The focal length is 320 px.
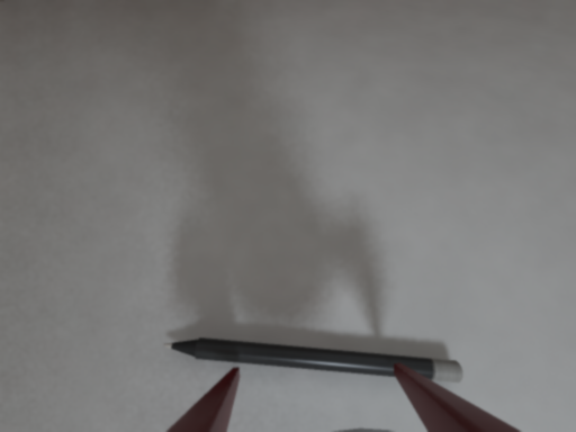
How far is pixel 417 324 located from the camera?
0.169 metres

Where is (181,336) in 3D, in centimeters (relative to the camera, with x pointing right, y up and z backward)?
(-5.4, -6.1, -15.9)

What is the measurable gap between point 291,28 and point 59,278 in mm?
381

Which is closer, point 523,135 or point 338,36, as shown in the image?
point 523,135

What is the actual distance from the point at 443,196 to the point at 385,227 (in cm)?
5.8

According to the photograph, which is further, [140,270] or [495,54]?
[495,54]

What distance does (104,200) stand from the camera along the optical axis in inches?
8.37

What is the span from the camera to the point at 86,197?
214 mm

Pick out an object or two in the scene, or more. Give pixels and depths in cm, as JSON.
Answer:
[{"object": "pen", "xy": [316, 358], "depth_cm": 14.7}]

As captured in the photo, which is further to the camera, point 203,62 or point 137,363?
point 203,62

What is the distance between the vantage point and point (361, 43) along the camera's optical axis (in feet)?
1.266

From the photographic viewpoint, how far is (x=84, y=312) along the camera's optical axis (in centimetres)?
16.5

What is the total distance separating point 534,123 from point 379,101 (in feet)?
0.473

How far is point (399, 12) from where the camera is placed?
456mm

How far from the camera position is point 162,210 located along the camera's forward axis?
0.209 meters

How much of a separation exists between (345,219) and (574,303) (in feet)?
0.451

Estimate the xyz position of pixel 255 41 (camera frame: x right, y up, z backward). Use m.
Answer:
(-0.038, 0.209, -0.376)

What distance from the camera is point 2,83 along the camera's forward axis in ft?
0.967
